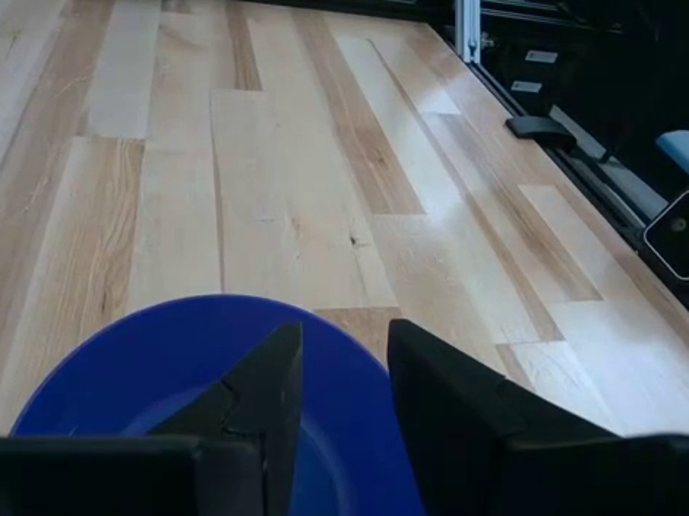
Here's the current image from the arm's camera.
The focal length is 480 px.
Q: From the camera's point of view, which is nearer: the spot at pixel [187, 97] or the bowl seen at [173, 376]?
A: The bowl seen at [173, 376].
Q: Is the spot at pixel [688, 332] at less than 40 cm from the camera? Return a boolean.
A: True
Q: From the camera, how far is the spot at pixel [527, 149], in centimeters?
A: 40.9 cm.
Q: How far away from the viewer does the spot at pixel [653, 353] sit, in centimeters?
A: 26.6 cm.
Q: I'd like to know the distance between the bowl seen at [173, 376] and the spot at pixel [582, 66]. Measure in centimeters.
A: 72.4 cm.
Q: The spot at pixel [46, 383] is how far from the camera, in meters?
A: 0.130 m.
